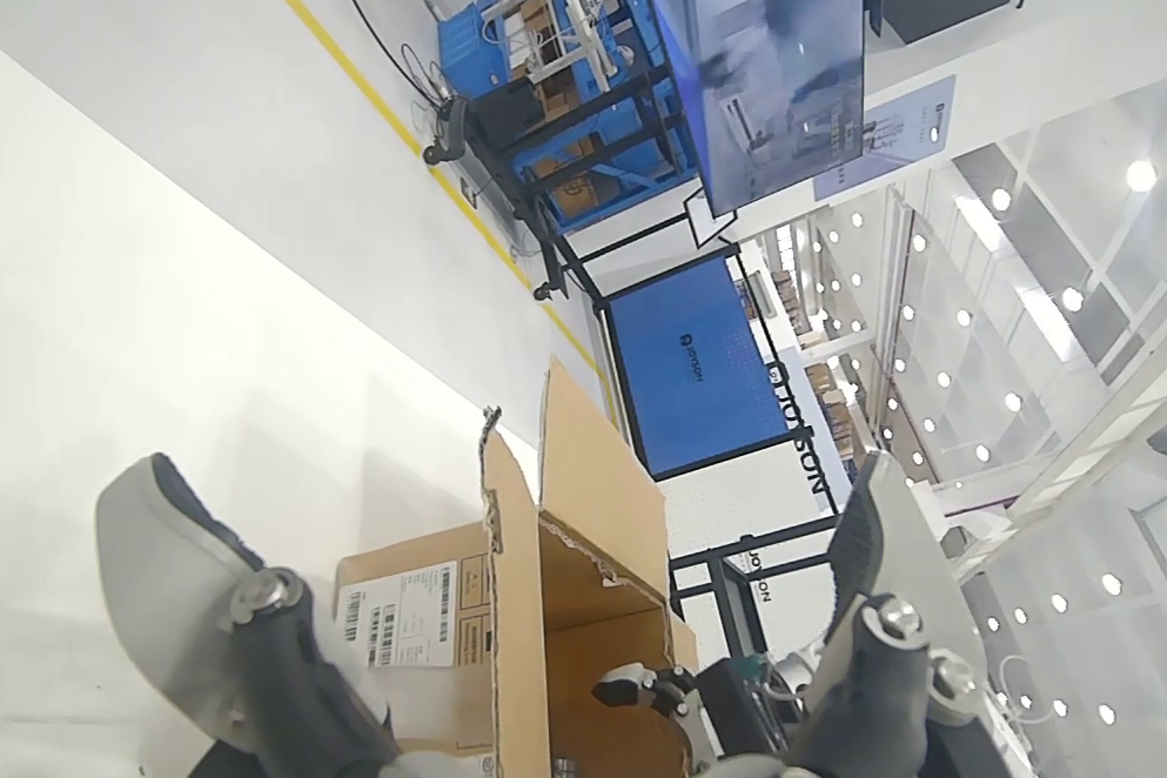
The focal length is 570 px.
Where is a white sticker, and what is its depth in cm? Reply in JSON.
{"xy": [396, 621], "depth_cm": 35.0}
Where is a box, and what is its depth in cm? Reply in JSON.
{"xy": [558, 591], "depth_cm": 49.6}
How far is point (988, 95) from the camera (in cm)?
307.8
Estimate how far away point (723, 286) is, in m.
3.90
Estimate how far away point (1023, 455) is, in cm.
521.4
